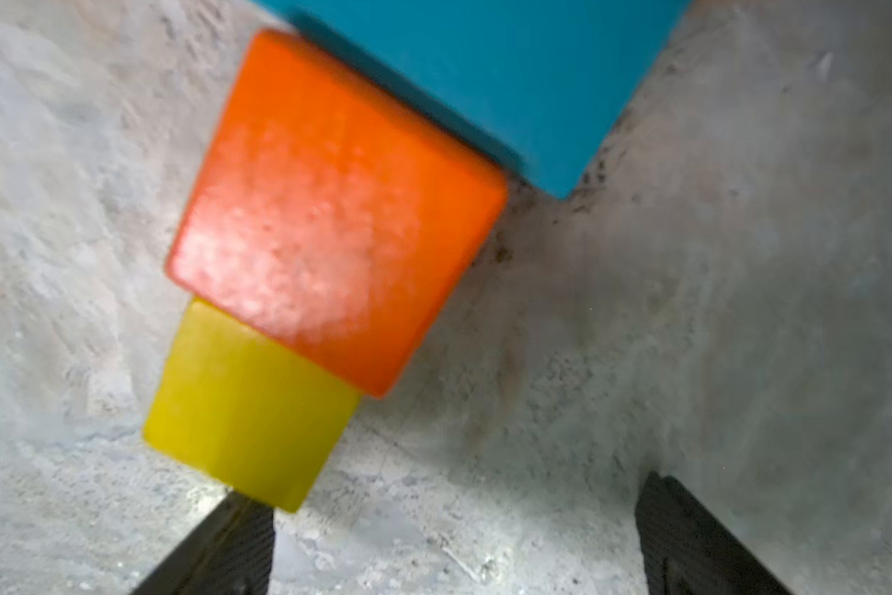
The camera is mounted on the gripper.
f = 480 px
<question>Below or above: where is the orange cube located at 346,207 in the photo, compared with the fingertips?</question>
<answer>above</answer>
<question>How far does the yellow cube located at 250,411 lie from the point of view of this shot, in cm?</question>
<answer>roughly 7.3 centimeters</answer>
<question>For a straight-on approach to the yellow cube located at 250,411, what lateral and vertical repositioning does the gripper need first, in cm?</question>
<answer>left: 3.1 centimeters, up: 3.7 centimeters</answer>
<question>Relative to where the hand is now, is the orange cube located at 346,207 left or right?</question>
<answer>left</answer>
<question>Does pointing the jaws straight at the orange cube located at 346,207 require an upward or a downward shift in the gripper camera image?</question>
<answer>up</answer>
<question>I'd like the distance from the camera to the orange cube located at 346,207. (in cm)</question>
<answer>roughly 5.5 centimeters</answer>
